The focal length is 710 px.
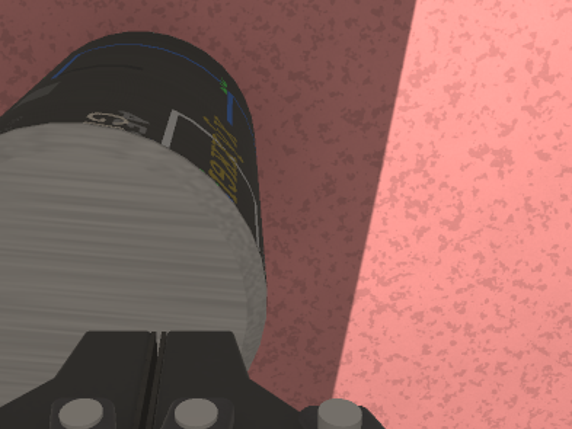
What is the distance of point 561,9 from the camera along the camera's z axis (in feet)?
0.752

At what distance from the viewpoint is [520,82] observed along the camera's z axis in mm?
238

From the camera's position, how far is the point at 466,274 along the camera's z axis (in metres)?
0.266

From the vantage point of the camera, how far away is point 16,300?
0.135 meters

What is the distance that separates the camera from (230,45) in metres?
0.226

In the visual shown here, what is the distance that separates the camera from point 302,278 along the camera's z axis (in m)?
0.262

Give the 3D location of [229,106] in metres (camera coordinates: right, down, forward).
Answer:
(-0.015, -0.029, 0.190)

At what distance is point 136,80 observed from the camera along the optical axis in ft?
0.526

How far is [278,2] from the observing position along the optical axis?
222 millimetres

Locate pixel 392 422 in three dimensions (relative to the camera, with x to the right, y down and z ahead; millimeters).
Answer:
(41, 82, 291)

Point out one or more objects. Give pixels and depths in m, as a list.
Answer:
- can (89, 220): 0.129 m
